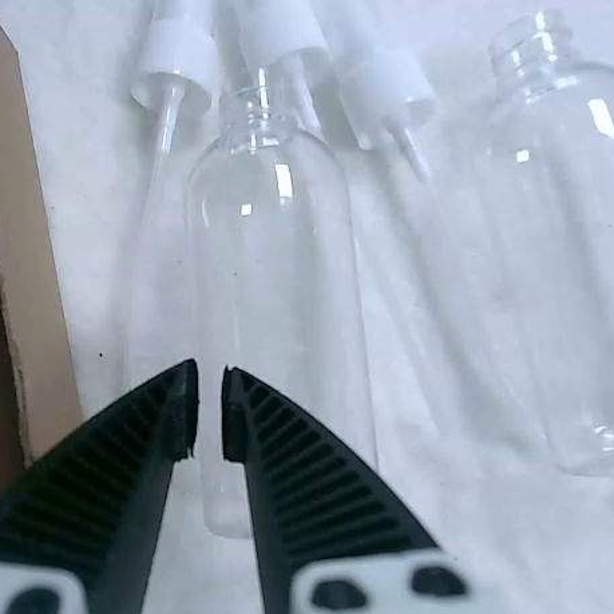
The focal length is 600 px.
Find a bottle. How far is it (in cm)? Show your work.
Location: (266, 201)
Edges: (196, 308), (359, 294)
Size in the image = √((359 - 196)² + (308 - 294)²) = 164 px
Real size ≈ 4.8 cm
Depth = focal length × real size / size in the image = 600 × 4.8 / 164 = 17.6 cm
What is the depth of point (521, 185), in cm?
17.9
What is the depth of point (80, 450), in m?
0.106
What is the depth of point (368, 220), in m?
0.179
